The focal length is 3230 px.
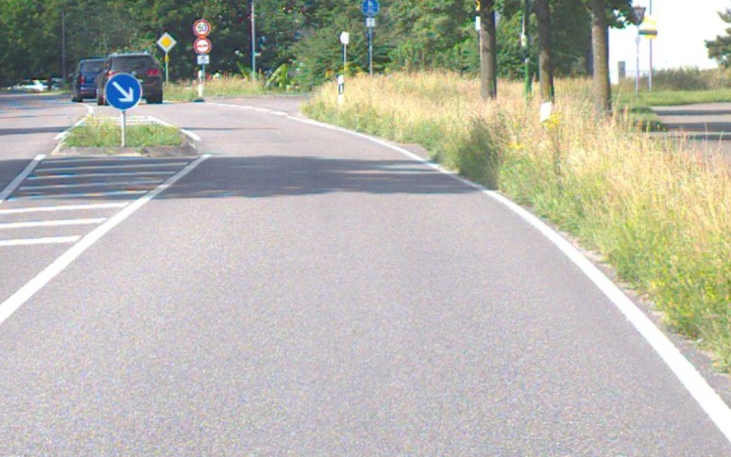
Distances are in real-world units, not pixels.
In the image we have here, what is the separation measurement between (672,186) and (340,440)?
10952 mm

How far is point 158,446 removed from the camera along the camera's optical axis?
12.8 m

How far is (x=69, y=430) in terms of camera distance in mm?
13157

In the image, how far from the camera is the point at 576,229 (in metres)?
29.3

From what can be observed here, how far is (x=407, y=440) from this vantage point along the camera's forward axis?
1297 centimetres

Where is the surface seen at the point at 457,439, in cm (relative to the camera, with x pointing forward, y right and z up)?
(1296, 36, -84)

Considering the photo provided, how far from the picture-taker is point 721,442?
43.0 ft

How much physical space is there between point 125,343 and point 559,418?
13.2 feet

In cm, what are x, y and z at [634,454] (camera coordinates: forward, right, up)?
(1271, 105, -88)

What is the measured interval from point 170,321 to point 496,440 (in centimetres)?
587

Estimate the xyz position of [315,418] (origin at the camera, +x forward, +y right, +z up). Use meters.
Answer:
(13.73, -0.21, -0.80)

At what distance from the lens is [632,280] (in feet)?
74.4

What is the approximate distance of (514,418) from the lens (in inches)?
547

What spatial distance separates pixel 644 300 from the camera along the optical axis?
20.9m

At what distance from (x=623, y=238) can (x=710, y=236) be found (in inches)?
181

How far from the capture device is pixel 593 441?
1320cm
